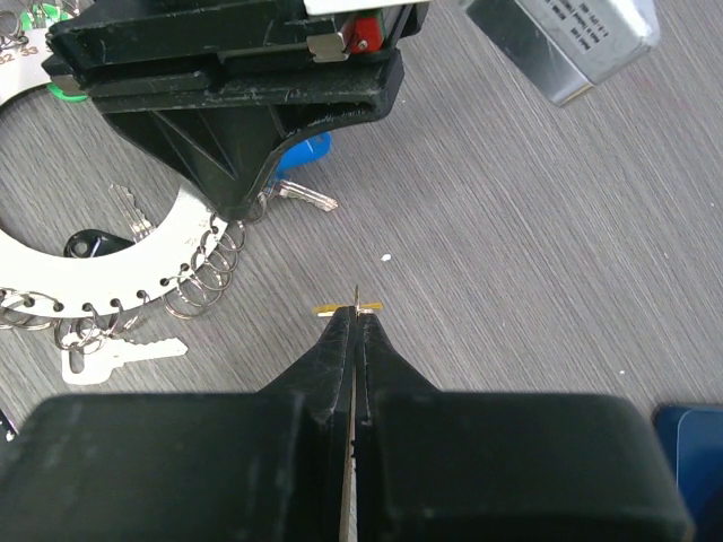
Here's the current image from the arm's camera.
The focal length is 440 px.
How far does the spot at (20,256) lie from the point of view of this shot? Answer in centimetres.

About 19.7 cm.

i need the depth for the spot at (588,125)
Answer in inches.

About 11.8 in.

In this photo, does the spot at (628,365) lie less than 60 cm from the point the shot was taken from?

Yes.

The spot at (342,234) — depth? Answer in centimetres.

About 24.2 cm.

